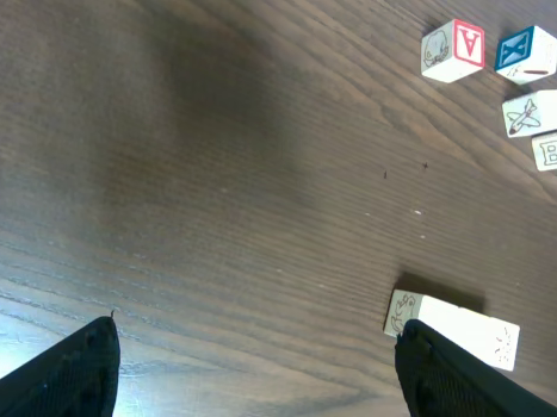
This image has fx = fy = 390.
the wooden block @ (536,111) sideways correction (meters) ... right by 0.215
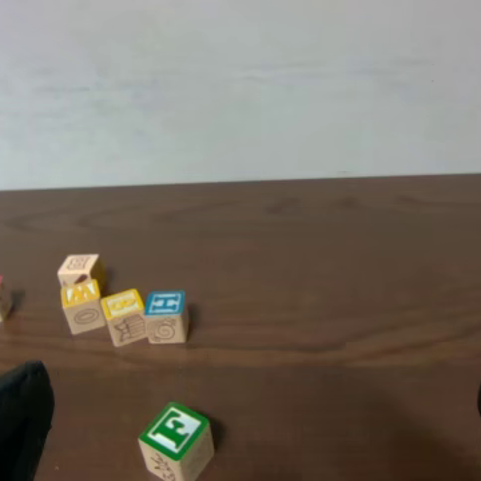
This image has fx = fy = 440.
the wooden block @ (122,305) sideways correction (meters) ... left by 0.107
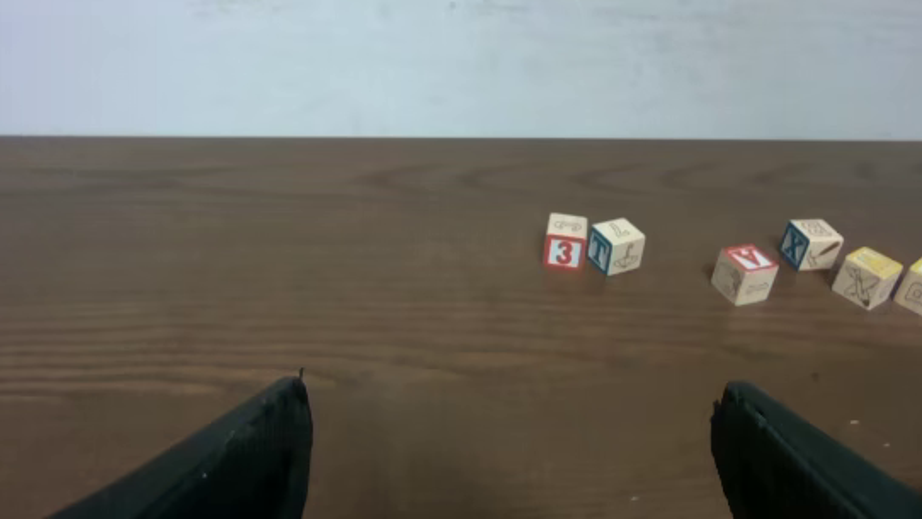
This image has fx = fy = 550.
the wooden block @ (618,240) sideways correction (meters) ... right by 0.075
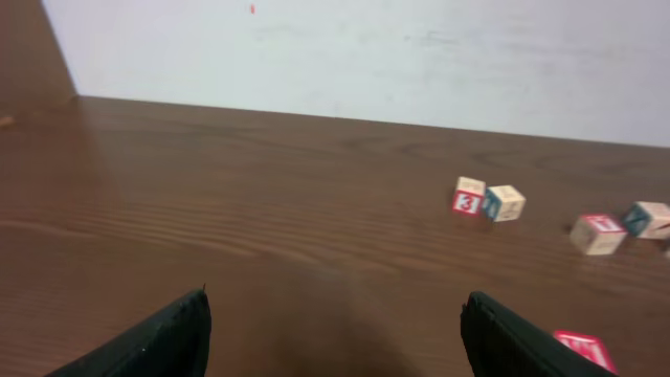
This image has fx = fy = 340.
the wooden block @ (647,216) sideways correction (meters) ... right by 0.330
